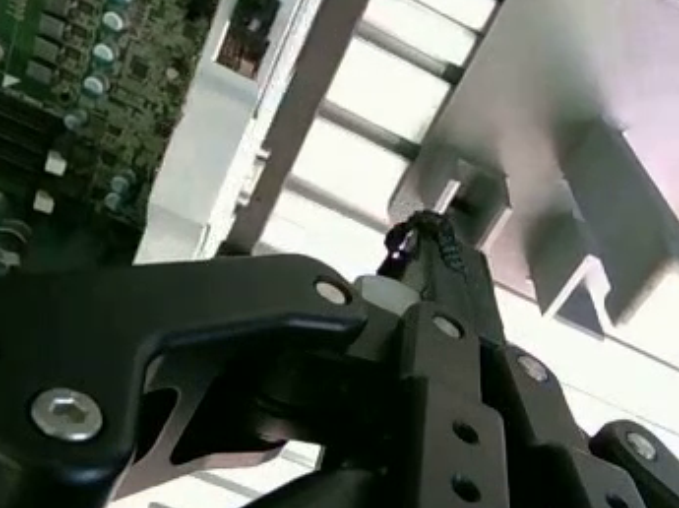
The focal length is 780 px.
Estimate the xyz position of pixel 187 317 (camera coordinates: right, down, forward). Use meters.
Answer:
(-0.019, 0.008, 0.098)

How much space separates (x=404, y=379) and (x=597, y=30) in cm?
27.3

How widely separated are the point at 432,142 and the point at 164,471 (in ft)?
0.908

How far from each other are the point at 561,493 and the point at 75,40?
0.996ft

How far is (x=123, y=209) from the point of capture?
0.372m

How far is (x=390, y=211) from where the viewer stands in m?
0.378

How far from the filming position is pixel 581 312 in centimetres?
36.5

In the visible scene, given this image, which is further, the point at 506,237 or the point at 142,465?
the point at 506,237

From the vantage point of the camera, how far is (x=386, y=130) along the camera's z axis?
0.365 meters

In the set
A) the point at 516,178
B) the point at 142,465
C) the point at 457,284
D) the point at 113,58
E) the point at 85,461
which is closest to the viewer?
the point at 85,461

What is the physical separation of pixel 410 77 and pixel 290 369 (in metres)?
0.262

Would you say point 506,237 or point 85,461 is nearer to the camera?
point 85,461

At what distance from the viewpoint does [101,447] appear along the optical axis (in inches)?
2.91

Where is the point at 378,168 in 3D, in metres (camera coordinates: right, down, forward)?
(0.019, -0.040, 0.372)

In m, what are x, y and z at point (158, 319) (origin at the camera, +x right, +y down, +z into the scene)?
(-0.022, 0.008, 0.095)

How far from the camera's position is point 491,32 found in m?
0.336

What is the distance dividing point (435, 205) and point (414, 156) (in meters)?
0.046

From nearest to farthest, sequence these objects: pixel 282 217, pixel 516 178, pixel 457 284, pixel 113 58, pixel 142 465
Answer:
pixel 142 465 < pixel 457 284 < pixel 113 58 < pixel 516 178 < pixel 282 217

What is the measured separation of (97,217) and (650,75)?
0.258 meters

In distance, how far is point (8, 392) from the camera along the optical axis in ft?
0.249

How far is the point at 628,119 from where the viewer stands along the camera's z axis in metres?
0.346

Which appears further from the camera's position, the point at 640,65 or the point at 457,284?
the point at 640,65

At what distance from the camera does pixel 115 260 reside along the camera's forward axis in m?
0.368
